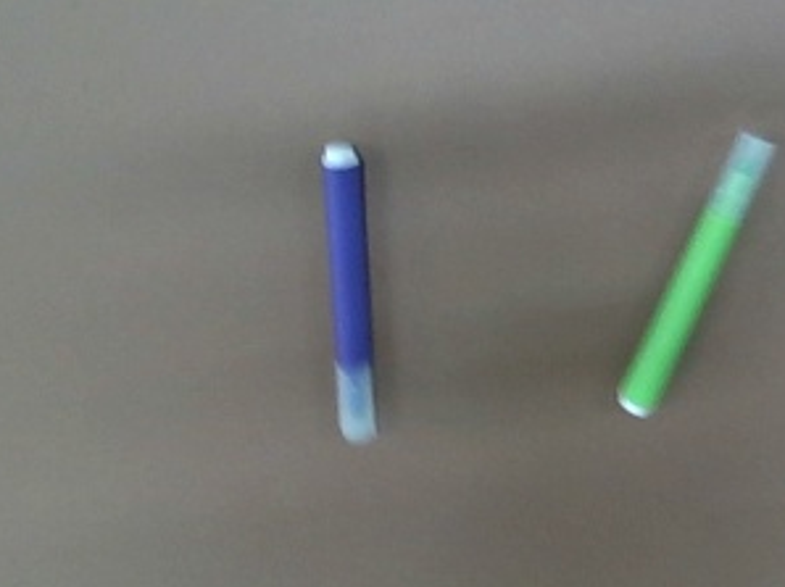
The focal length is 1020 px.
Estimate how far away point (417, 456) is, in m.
0.48
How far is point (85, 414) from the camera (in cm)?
47.3
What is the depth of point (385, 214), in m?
0.43
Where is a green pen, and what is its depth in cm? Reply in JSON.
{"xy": [691, 282], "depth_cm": 43.4}
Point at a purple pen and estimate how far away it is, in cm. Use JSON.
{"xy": [341, 164], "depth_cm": 42.0}
